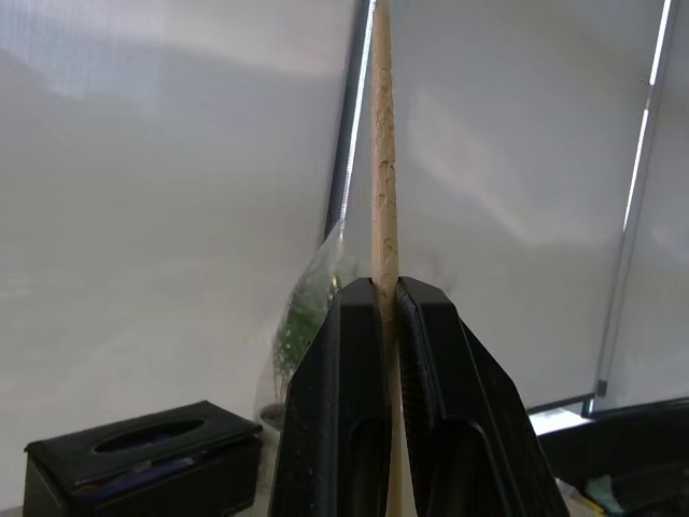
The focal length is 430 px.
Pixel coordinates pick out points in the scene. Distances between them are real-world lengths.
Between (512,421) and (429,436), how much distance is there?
0.041ft

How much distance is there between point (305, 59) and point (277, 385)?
52.8cm

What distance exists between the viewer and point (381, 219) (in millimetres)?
103

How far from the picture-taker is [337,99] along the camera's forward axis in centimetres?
76.3

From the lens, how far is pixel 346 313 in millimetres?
76

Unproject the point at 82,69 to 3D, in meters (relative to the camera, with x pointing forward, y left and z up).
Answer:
(0.537, 0.338, 0.246)

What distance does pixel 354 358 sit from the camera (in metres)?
0.067

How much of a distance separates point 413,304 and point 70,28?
0.637 meters

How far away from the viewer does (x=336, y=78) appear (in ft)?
2.464

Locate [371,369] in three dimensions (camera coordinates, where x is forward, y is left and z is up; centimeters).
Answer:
(6.5, -0.4, -1.7)

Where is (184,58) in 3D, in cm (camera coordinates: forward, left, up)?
(60.0, 23.0, 28.9)

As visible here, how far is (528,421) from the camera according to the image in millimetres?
63

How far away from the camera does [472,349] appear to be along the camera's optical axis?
0.071 m

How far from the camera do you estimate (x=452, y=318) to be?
7.5cm

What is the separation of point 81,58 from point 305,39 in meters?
0.337

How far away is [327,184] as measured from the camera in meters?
0.791
